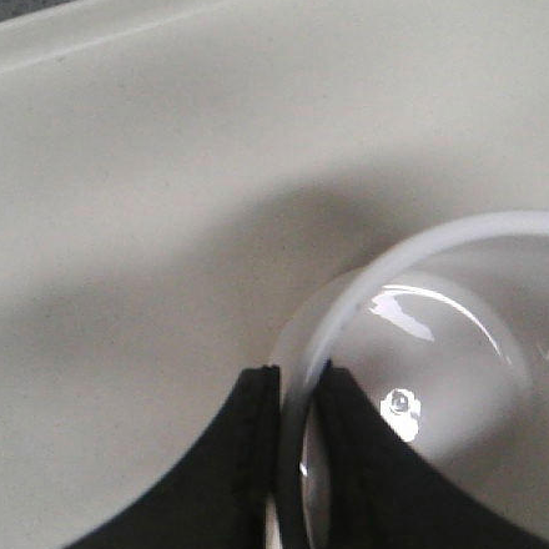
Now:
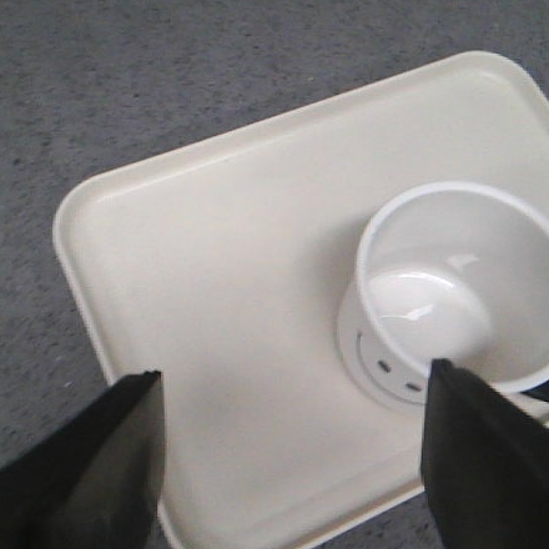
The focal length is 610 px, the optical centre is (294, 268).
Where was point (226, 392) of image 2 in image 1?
[47, 508]
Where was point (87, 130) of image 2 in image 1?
out of view
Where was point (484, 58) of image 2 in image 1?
out of view
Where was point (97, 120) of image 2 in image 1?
out of view
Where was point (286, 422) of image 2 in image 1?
out of view
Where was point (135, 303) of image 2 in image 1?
out of view
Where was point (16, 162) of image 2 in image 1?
out of view
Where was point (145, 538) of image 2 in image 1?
on the gripper
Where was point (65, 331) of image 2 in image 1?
out of view
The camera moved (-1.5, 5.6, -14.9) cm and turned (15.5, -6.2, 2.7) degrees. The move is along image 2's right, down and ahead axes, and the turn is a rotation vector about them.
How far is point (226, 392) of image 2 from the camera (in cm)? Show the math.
In image 1: (47, 508)
Lens distortion: small
Corrected for the turn = (47, 508) rotated by (-15.5, 6.2, -2.7) degrees = (105, 724)
Shift in y = 724 - 392 = 332 px
Pixels from centre = 724 - 268 = 456 px
Depth = (focal length × move down - pixels from centre × move ahead) / shift = (610 × 5.6 - 456 × (-14.9)) / 332 = (3416 - (-6794.4)) / 332 = 10210.4 / 332 = 30.8 cm
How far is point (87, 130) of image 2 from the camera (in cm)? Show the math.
In image 1: out of view, so can't triangulate
Depth by eye ≈ 36.0 cm
